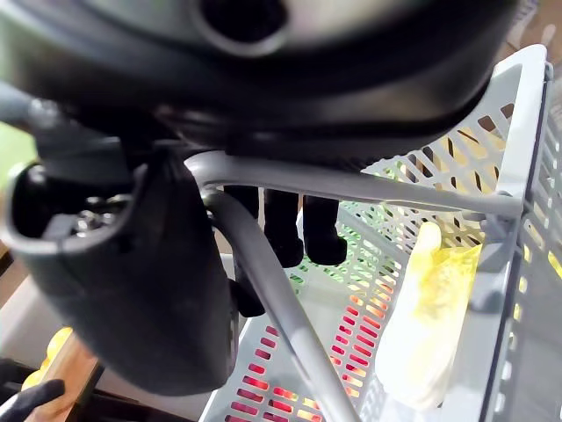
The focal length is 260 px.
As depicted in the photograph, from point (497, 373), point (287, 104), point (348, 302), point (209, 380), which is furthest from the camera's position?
point (348, 302)

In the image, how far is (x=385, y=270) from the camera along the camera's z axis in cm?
35.2

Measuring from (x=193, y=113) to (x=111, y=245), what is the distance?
0.085 feet

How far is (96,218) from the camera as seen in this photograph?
4.5 cm

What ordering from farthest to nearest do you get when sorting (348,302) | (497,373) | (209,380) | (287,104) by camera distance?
(348,302), (497,373), (209,380), (287,104)

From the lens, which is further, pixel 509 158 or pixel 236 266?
pixel 509 158

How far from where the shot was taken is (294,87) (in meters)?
0.04

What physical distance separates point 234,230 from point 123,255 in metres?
0.04

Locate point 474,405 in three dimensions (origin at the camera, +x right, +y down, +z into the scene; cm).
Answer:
(9.0, 9.1, 12.5)

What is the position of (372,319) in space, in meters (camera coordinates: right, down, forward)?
(0.116, 0.140, 0.356)

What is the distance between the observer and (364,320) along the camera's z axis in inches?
13.13

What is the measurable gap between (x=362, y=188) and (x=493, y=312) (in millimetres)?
107

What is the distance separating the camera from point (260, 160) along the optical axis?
6.9 centimetres

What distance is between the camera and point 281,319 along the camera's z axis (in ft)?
0.29

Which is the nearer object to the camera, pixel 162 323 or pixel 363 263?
pixel 162 323

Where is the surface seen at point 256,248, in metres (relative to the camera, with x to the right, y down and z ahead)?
(-0.009, 0.010, 0.082)

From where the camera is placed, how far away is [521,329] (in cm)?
14.3

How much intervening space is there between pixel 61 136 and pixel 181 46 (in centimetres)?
2.5

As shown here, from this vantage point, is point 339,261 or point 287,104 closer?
point 287,104

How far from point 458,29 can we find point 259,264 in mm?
70

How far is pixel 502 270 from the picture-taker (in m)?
0.14

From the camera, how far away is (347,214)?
1.046 feet
